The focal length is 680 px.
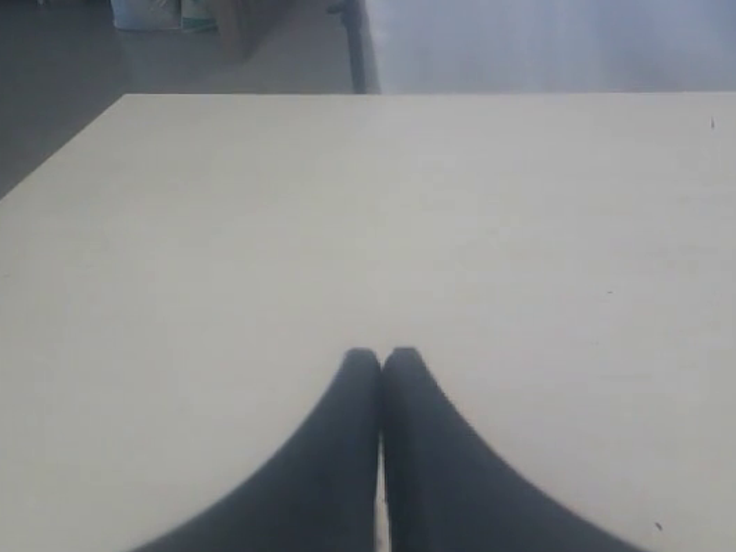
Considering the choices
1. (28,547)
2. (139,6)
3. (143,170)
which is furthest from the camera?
(139,6)

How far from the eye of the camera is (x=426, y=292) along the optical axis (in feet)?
1.384

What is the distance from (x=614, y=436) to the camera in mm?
326

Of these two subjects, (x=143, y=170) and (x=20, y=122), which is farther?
(x=20, y=122)

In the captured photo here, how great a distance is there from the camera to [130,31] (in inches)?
129.72

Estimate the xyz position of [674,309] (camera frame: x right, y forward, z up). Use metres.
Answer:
(0.178, 0.395, -0.019)

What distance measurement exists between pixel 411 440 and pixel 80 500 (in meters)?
0.282

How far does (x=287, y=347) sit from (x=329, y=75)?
7.976ft

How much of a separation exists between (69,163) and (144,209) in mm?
120

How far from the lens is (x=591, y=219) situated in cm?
47.6

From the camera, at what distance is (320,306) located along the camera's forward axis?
419 mm

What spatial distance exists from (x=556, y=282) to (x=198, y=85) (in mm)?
2497

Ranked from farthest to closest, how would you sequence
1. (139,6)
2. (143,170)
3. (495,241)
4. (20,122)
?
(139,6) > (20,122) > (143,170) > (495,241)

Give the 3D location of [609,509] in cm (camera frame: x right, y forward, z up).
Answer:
(10.3, 29.7, -9.9)

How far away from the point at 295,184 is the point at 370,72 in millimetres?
589

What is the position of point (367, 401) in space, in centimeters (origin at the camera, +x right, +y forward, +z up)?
(0.0, 9.6, -1.7)

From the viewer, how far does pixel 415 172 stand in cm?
54.8

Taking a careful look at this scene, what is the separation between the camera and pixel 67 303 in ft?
1.431

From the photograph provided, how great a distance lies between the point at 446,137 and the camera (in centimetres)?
59.6

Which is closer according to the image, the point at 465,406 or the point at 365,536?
the point at 365,536

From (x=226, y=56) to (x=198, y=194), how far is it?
102.47 inches

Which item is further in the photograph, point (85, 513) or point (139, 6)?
point (139, 6)

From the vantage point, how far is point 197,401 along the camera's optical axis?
36.2cm
